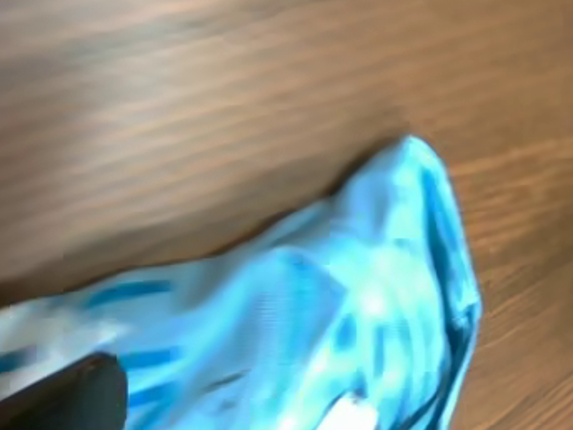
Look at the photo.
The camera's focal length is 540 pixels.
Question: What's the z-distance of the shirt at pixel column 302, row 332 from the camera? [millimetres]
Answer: ~219 mm

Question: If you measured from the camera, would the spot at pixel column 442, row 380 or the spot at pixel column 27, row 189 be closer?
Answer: the spot at pixel column 27, row 189

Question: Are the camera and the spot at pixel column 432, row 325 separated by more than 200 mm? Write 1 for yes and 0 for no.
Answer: 1

